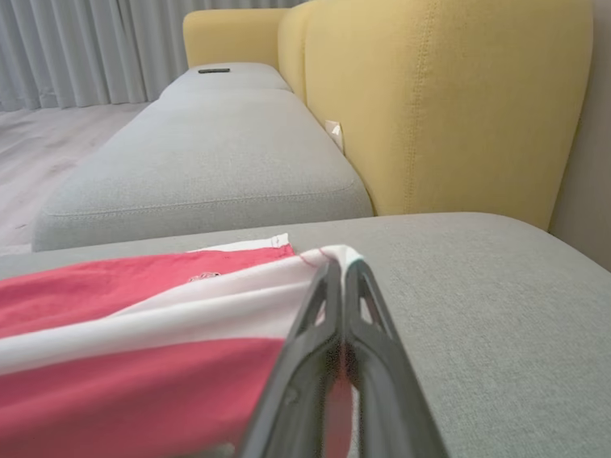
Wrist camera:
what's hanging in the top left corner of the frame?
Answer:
It's a pale grey curtain with vertical folds.
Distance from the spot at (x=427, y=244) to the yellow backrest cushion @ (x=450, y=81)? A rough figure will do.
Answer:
0.27m
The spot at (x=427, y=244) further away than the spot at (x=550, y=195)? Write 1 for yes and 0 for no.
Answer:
0
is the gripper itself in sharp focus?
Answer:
no, it's a bit blurry
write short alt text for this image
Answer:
A gripper holds a red and white cloth over a grey sofa seat with yellow backrests.
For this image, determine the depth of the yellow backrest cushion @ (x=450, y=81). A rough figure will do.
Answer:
0.55m
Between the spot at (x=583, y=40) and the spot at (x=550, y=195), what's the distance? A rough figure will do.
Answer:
0.24m
